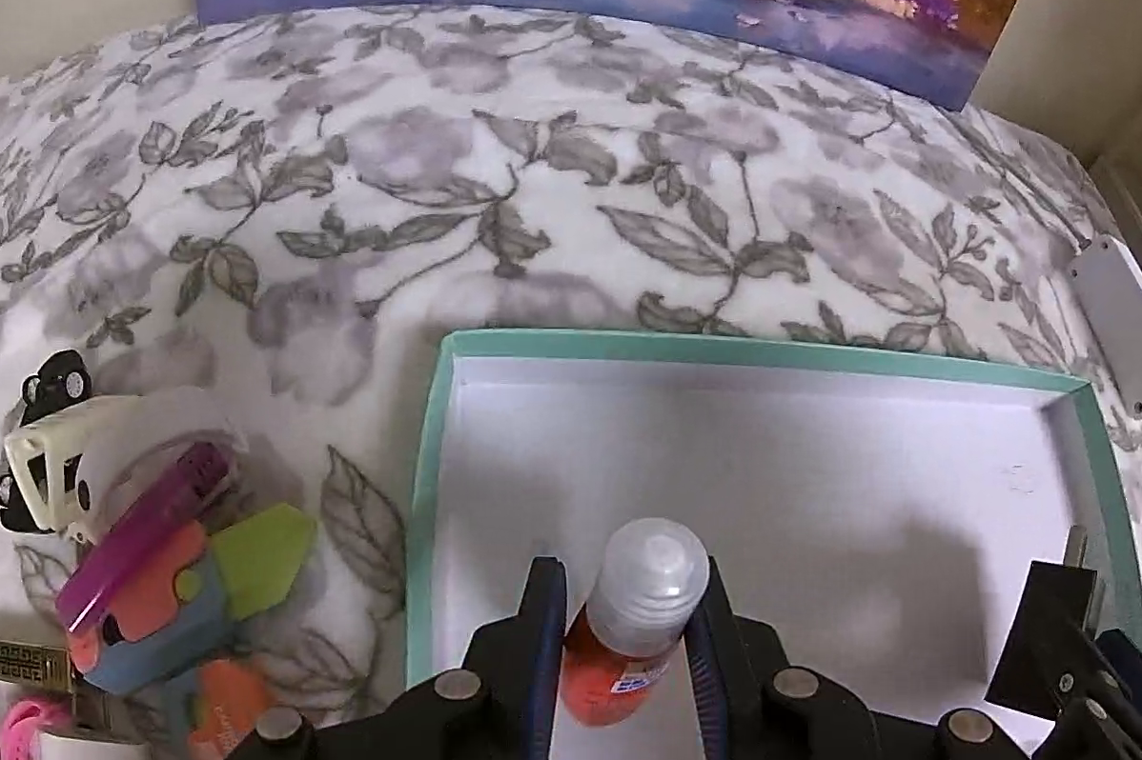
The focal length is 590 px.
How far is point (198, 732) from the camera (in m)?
0.119
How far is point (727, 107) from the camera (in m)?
0.280
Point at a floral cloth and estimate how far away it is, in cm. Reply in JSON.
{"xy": [262, 210], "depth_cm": 21.4}
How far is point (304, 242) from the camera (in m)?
0.210
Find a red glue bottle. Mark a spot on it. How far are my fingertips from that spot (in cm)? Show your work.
Where the fingertips would meet: at (616, 577), depth ≈ 13.1 cm
Red glue bottle: at (654, 576), depth ≈ 9.3 cm
Forward = object depth − fingertip depth = 9.3 − 13.1 = -3.8 cm
Right of the fingertips ≈ 0.6 cm
Down from the fingertips ≈ -1.0 cm
Distance = √(forward² + right² + down²) = √((-3.8)² + 0.6² + (-1.0)²) = 4.0 cm
